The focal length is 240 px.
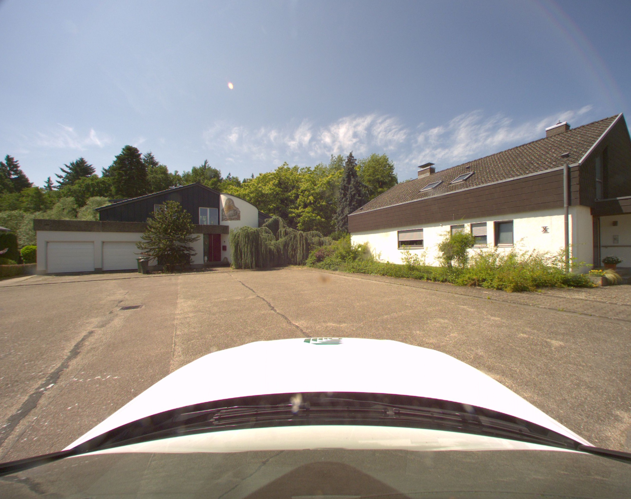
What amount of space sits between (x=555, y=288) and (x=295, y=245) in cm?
1665

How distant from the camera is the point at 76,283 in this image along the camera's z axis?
40.8 ft

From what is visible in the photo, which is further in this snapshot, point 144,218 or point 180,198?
point 180,198

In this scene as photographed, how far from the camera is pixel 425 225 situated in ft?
44.6

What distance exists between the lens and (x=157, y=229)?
1649 centimetres

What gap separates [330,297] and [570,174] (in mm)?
9430

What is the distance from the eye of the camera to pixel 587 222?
894cm

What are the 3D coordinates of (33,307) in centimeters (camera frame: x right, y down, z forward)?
(-822, 169, 678)

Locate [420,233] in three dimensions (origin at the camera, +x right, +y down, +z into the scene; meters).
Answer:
(5.95, -0.84, 13.99)

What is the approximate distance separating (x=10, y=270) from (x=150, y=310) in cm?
1965

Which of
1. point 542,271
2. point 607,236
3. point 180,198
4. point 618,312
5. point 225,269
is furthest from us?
point 180,198

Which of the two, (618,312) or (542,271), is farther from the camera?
(542,271)

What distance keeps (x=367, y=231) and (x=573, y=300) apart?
501 inches

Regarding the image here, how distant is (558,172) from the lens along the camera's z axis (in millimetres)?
8536

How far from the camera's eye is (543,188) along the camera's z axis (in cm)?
891

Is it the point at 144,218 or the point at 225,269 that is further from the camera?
the point at 144,218

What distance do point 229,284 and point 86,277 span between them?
10731 millimetres

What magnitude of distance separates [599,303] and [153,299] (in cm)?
1224

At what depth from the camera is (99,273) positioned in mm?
16303

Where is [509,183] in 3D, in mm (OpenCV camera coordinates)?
(7918, -2650, 9862)

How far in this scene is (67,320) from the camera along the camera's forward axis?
5.57m

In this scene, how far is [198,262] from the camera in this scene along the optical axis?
19.6 metres

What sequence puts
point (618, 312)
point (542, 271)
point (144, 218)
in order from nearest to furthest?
point (618, 312) < point (542, 271) < point (144, 218)
